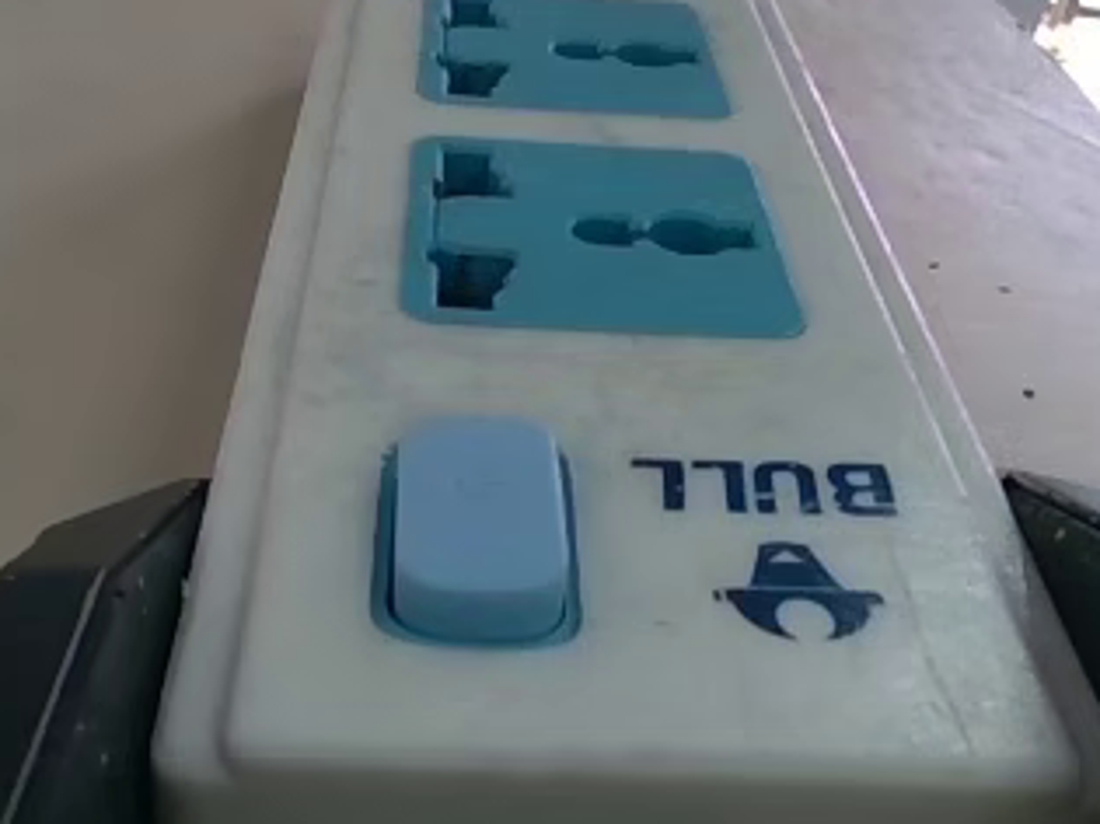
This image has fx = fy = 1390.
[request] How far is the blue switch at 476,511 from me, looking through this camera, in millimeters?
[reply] 88 millimeters
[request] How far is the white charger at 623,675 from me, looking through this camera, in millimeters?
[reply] 82 millimeters
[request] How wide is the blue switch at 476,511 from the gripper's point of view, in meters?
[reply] 0.012 meters
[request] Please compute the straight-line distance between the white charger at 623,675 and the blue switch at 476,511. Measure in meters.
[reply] 0.014 meters
